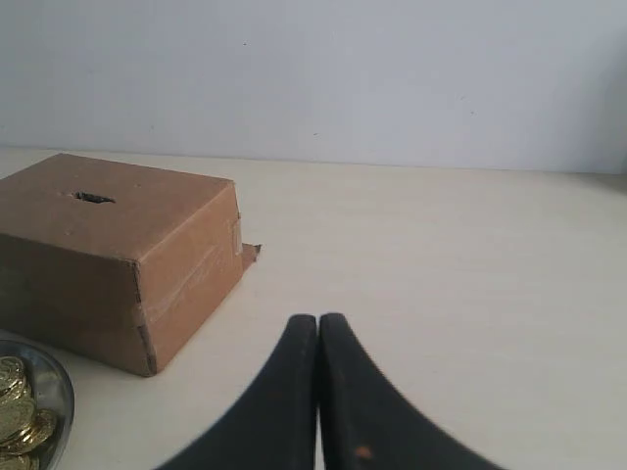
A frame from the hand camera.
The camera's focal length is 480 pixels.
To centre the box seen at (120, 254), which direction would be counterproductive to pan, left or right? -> right
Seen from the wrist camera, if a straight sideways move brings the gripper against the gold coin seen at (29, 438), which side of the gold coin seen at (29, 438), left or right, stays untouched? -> left
